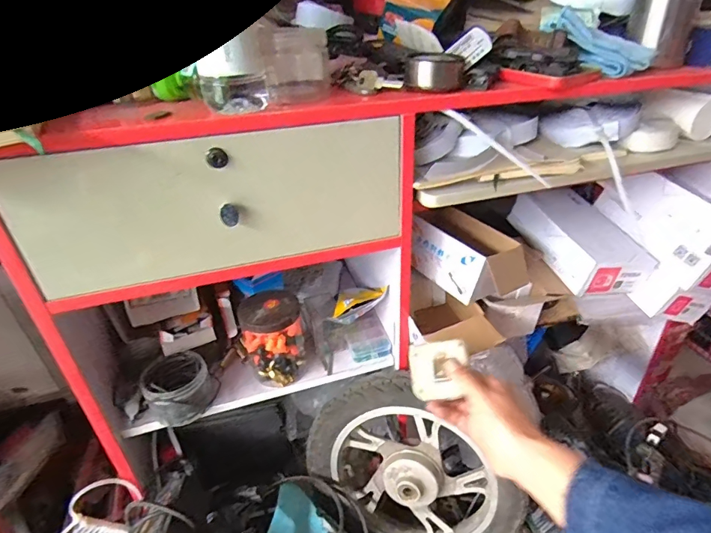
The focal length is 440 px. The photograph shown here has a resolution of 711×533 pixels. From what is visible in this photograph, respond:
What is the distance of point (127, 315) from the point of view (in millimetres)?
616

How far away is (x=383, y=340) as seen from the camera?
0.71 metres

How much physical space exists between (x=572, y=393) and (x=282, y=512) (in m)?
0.73

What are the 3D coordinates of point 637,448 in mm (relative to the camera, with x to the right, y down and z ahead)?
(536, 347, 804)

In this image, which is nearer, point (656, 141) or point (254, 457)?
point (656, 141)

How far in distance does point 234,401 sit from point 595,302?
61.5cm

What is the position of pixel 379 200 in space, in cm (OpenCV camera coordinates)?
(4.2, -11.4, 75.5)

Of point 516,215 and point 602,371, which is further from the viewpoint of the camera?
point 602,371

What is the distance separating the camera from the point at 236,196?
474 millimetres

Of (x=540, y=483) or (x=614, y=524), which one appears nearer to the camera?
(x=614, y=524)

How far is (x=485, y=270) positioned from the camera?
1.946 ft

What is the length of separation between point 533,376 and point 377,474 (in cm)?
45.0

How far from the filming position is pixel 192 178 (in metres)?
0.45

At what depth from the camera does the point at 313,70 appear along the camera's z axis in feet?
1.65

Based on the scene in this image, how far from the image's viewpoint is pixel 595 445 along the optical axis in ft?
2.89

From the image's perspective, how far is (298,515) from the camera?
26.69 inches

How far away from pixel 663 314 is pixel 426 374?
481 millimetres

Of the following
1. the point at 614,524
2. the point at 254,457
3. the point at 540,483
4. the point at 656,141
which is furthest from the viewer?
the point at 254,457

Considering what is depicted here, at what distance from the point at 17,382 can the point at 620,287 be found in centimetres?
130.5

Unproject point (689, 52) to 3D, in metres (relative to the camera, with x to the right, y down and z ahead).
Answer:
(0.478, -0.306, 0.601)

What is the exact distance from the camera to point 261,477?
86.5 cm

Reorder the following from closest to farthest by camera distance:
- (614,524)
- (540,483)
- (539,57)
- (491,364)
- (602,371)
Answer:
(614,524), (540,483), (539,57), (491,364), (602,371)

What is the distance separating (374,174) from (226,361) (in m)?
0.39
